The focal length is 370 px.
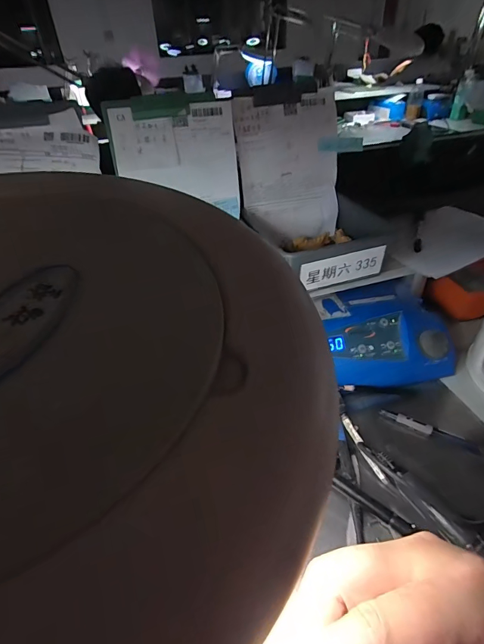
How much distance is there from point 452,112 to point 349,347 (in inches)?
78.43

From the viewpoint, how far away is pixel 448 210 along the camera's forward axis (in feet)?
1.975

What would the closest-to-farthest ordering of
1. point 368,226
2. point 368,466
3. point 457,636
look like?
1. point 457,636
2. point 368,466
3. point 368,226

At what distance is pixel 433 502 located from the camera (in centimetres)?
35.1

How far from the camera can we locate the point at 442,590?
5.02 inches

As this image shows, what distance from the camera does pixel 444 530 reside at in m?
0.338

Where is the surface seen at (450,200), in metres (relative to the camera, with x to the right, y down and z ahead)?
(0.964, -0.564, 1.696)

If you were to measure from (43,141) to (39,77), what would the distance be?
1586 millimetres

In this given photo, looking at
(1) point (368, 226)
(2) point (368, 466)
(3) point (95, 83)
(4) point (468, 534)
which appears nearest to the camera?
(4) point (468, 534)

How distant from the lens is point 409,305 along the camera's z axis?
0.517 metres

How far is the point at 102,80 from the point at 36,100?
693 millimetres

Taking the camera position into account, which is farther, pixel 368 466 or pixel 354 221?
pixel 354 221

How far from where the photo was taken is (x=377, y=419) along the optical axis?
46.8 cm

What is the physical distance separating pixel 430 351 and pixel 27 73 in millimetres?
1931

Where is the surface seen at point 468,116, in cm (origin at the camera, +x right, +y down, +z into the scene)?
(112.1, -101.8, 181.7)

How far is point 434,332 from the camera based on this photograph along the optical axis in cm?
49.5

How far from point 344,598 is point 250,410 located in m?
0.097

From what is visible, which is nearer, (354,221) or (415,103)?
(354,221)

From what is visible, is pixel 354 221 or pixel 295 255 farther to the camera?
pixel 354 221

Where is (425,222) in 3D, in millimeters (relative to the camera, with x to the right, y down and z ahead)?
(296, -161, 591)

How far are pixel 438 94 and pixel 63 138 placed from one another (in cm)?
217.9

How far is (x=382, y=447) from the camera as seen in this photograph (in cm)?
43.1

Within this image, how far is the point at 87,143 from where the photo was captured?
421mm
